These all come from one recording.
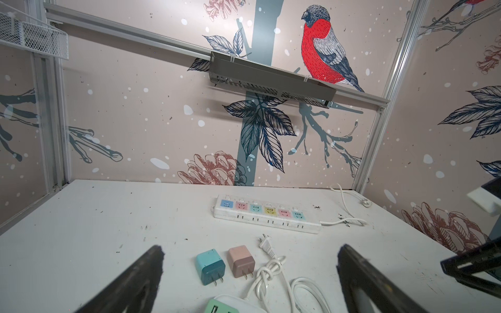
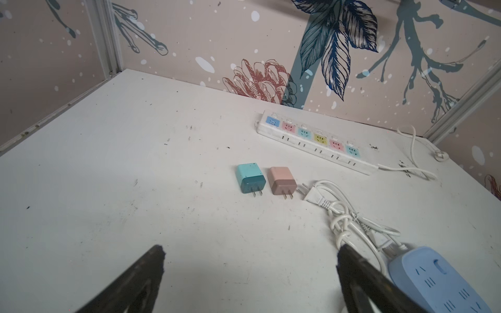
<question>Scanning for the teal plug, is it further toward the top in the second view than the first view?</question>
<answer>yes</answer>
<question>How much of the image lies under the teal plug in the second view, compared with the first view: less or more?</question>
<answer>more</answer>
